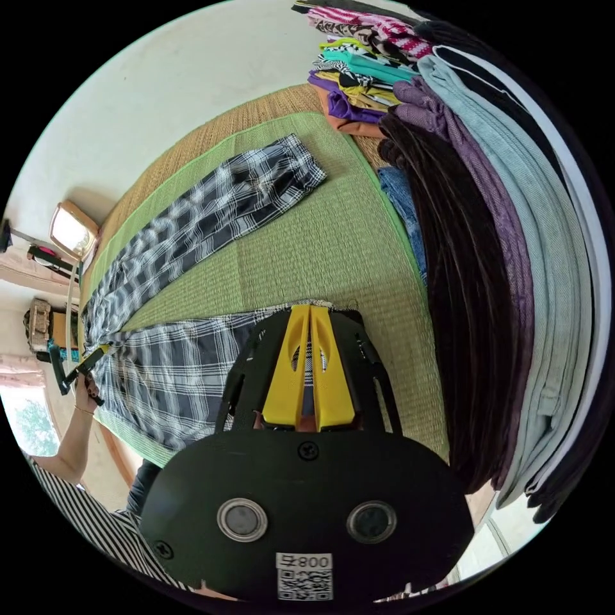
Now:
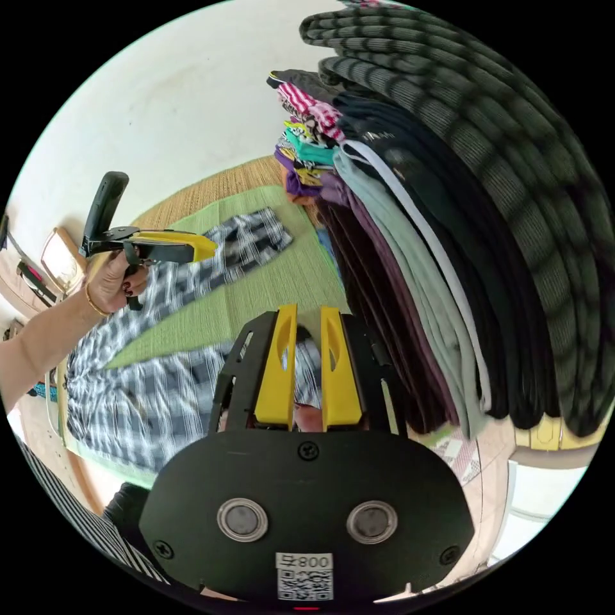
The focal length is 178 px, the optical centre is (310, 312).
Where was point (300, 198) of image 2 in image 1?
[348, 124]
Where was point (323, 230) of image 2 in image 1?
[390, 170]
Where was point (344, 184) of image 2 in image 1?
[439, 102]
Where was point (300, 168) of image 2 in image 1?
[350, 85]
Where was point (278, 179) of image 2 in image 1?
[315, 105]
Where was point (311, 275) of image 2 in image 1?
[366, 233]
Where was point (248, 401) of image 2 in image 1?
on the gripper
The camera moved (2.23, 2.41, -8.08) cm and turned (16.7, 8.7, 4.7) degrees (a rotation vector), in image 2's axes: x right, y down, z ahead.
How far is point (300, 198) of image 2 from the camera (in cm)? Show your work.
Match in image 1: (348, 124)
Lens distortion: too large to triangulate
Estimated depth ≈ 30.1 cm
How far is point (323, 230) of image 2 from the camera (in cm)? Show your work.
Match in image 1: (390, 170)
Lens distortion: too large to triangulate
Estimated depth ≈ 24.3 cm
